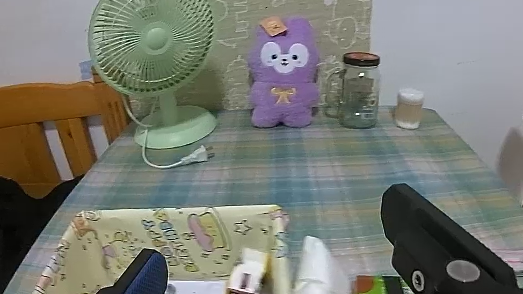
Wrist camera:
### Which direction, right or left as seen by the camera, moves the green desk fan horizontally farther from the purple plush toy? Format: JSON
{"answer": "left"}

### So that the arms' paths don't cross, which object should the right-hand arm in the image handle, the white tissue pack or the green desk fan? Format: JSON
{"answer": "the white tissue pack"}

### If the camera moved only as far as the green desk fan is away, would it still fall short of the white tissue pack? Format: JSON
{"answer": "no"}

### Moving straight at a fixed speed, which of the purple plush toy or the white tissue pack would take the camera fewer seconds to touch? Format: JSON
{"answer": "the white tissue pack"}

